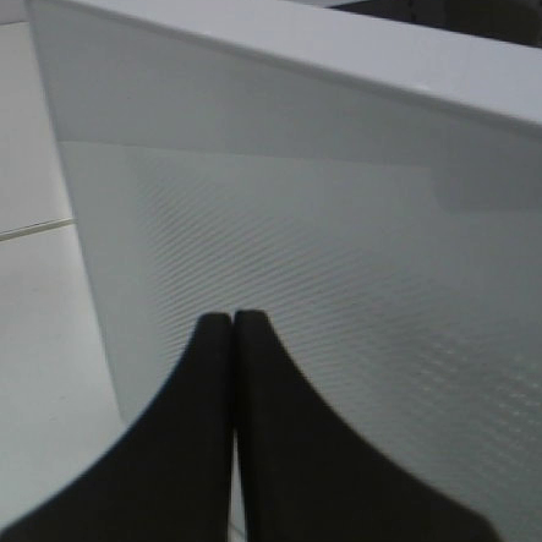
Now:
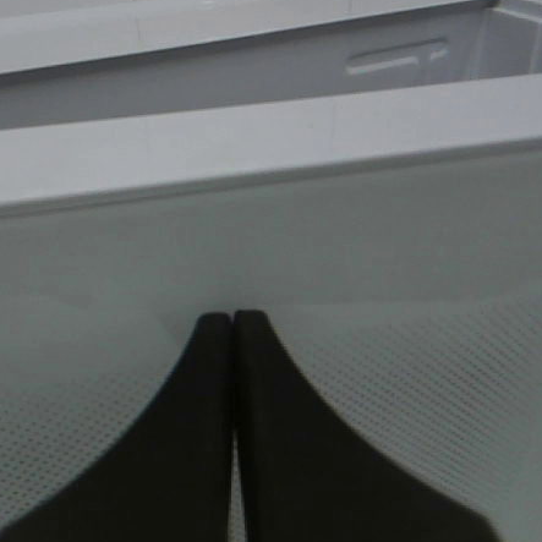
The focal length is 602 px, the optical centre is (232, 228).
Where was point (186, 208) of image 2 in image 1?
out of view
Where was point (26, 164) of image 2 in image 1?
out of view
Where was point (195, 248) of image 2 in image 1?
out of view
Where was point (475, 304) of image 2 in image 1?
out of view
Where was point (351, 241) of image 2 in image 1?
out of view
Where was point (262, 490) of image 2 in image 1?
on the gripper
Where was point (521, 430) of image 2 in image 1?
out of view
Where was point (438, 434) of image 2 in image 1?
out of view
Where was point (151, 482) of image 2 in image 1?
on the gripper
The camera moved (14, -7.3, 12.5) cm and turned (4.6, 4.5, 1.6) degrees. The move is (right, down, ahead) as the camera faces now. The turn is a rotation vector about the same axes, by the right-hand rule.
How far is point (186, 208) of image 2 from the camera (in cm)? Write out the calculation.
In image 1: out of view, so can't triangulate
Depth ≈ 11.0 cm
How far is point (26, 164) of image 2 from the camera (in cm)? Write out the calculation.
In image 1: out of view, so can't triangulate
Depth ≈ 10.9 cm
